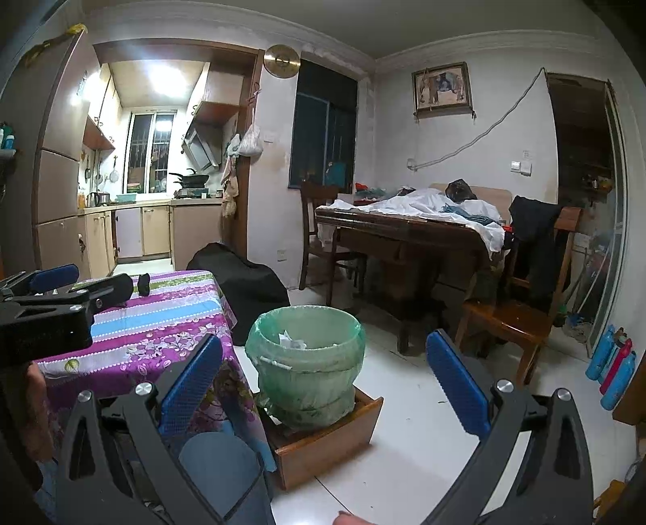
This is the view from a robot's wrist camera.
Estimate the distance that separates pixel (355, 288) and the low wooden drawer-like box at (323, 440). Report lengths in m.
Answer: 1.87 m
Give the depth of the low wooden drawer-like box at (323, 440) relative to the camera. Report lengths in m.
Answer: 0.52 m
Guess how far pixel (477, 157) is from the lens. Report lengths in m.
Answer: 1.56 m
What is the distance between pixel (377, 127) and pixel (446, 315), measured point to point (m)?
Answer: 2.03 m
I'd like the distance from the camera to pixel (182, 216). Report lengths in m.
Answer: 1.75 m
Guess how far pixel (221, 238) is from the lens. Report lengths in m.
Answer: 2.01 m
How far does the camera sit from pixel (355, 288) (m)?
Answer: 2.35 m
